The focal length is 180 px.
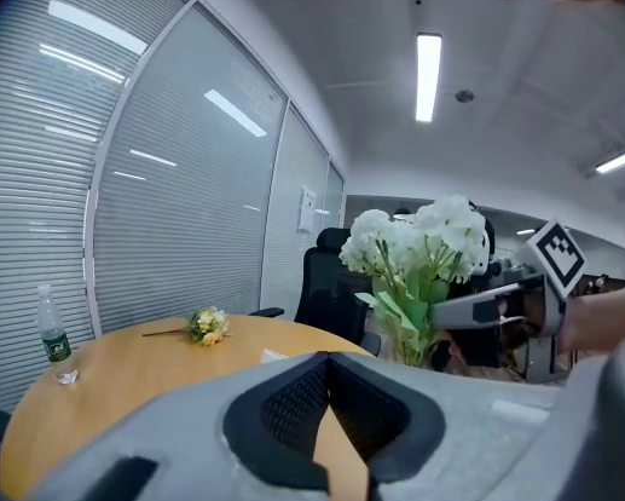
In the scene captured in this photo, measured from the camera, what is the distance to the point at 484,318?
0.392 feet

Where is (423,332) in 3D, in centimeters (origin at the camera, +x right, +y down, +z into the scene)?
(10.7, 7.8, 14.6)

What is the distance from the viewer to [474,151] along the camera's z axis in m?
2.449

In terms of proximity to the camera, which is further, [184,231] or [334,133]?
[334,133]

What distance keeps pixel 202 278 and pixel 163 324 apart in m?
0.395

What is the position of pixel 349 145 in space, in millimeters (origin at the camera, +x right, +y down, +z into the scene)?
(667, -1967, 3138)

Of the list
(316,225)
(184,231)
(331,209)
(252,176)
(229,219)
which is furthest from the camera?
(331,209)

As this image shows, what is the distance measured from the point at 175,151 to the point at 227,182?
0.356 metres

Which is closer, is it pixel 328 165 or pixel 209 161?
pixel 209 161

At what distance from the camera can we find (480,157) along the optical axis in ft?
7.909

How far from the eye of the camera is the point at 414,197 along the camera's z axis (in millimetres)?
2877

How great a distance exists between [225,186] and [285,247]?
81.3 cm

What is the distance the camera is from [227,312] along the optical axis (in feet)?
3.759

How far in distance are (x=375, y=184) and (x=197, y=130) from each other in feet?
9.677

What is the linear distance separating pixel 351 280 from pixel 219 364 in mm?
787

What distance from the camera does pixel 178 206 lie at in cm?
79.0

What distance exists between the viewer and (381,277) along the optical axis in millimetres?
179

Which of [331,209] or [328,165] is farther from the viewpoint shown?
[331,209]

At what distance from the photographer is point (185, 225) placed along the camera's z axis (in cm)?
84.1

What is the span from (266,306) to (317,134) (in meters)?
1.938

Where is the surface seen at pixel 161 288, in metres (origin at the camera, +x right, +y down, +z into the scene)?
(-0.729, 0.168, 0.738)

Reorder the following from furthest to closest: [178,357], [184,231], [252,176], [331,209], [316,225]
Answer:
[331,209], [316,225], [252,176], [184,231], [178,357]

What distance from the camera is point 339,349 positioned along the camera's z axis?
1.966 ft
